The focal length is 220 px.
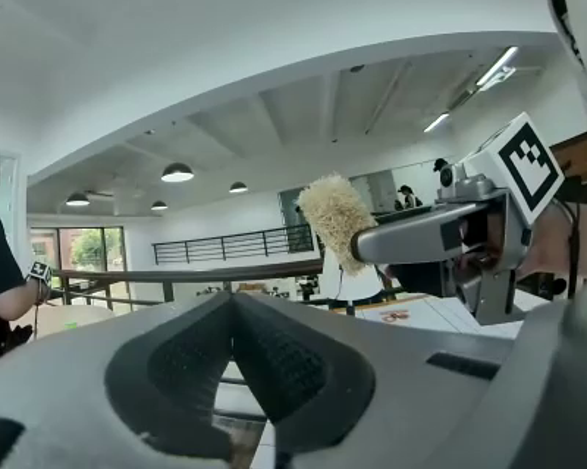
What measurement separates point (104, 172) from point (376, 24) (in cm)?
638.9

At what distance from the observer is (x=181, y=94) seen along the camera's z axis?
1.174 m

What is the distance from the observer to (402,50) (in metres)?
1.152

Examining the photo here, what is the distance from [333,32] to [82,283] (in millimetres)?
7781

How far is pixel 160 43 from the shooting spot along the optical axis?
3.772 ft

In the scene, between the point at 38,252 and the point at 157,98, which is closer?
the point at 157,98

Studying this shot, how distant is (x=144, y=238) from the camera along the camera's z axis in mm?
6906

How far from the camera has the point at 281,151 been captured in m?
6.911

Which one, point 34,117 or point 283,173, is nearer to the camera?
point 34,117

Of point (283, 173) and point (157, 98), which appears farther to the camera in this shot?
point (283, 173)

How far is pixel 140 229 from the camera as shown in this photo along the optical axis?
6721 mm

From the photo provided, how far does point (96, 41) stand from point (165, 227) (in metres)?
6.733

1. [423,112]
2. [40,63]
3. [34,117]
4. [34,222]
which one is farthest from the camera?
[423,112]

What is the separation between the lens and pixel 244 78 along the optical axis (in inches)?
44.69

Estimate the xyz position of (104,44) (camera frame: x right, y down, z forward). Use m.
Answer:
(-1.836, -1.916, 1.181)

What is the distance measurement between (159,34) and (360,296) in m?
2.295

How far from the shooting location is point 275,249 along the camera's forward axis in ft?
24.715

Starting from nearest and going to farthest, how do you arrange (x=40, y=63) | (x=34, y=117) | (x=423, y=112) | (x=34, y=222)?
(x=40, y=63) → (x=34, y=117) → (x=34, y=222) → (x=423, y=112)

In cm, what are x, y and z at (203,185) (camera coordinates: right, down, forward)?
(-299.1, -160.6, 688.0)

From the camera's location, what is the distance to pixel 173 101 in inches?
46.59

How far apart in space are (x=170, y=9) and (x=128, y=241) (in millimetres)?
7316

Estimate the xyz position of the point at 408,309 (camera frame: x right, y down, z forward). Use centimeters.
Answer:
(52.9, 35.1, 102.5)

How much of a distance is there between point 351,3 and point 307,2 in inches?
12.04
